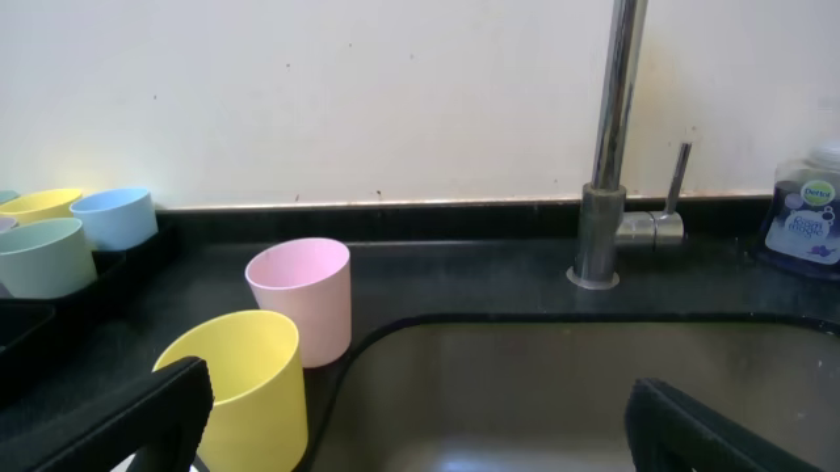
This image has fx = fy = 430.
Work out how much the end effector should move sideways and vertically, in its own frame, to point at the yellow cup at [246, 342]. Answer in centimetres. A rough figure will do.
left by 11 centimeters, down by 11 centimeters

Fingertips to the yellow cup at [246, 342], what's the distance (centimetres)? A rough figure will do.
21 centimeters

